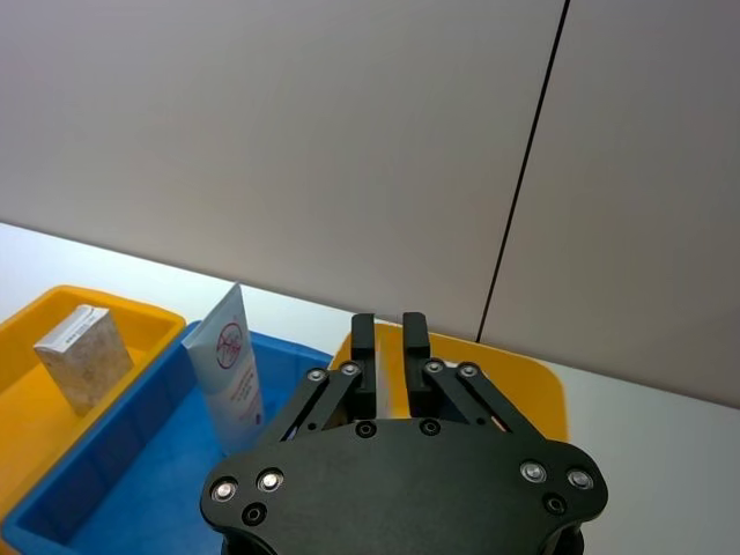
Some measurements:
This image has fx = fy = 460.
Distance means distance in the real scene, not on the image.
Input: Distance of pixel (259,507) relative to pixel (50,141)? Answer in a sentence.
Output: It comes to 66.8 centimetres.
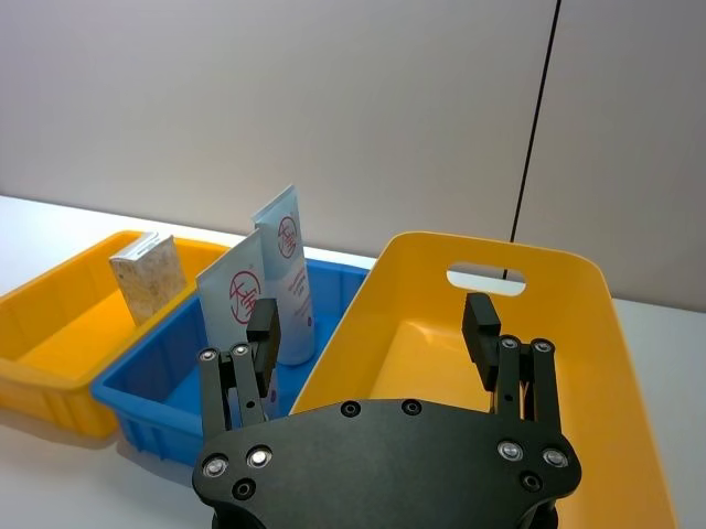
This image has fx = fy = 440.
Input: Distance of pixel (62,52) relative to pixel (415,175)? Answer in a sentence.
Output: It comes to 53.6 centimetres.
